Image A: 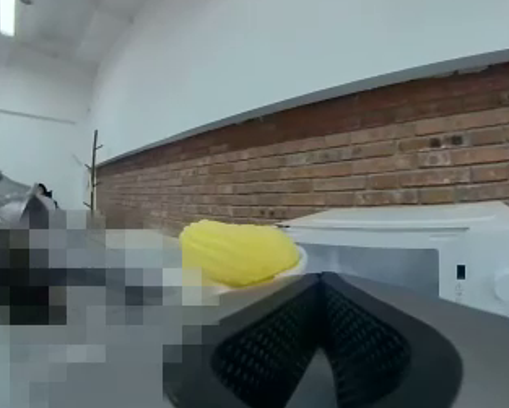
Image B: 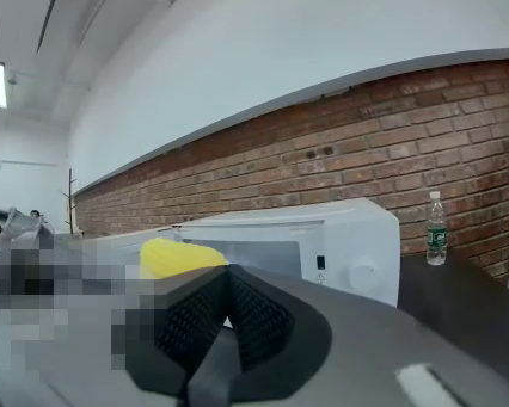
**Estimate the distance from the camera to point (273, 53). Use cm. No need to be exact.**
60

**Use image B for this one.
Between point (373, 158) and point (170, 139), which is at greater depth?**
point (170, 139)

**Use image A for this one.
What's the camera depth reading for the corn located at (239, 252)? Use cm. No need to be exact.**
23

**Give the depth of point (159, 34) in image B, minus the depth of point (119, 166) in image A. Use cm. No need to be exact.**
-192

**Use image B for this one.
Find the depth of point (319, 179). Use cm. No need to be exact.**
71

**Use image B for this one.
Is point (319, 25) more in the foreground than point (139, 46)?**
Yep

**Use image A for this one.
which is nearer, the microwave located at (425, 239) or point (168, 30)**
microwave located at (425, 239)

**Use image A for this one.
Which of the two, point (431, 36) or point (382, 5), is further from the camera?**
point (382, 5)

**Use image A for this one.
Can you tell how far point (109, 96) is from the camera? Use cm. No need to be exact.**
285

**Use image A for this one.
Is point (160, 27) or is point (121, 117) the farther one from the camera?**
point (121, 117)

